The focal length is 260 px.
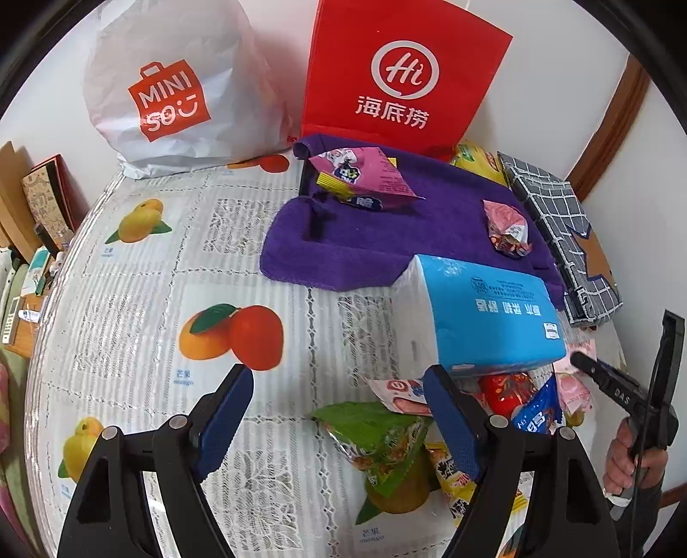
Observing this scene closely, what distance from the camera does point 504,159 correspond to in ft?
1.22

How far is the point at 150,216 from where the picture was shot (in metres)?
0.23

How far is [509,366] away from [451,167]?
0.30 m

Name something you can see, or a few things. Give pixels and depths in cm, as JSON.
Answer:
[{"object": "tilted blue tissue pack", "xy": [485, 313], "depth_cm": 16.5}, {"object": "purple cloth", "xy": [387, 231], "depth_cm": 26.9}, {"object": "green snack packet", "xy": [374, 434], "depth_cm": 12.3}]

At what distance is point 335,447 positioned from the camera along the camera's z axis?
6.23 inches

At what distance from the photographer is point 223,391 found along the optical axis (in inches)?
3.44

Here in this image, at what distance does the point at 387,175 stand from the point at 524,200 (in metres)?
0.28

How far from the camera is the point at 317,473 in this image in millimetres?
147

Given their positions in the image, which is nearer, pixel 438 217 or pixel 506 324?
pixel 506 324

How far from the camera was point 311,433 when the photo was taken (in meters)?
0.16

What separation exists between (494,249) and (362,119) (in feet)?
0.79

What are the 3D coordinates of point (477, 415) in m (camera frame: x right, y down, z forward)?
(0.046, 0.039, 0.073)

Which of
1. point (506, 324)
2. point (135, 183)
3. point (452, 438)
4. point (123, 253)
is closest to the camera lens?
point (452, 438)

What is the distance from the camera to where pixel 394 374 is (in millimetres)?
194

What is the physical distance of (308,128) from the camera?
292mm

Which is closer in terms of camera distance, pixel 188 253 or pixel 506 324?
pixel 506 324

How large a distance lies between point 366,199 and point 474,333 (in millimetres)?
169

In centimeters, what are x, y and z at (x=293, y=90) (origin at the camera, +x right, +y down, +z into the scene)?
(-7.2, -32.9, 31.8)
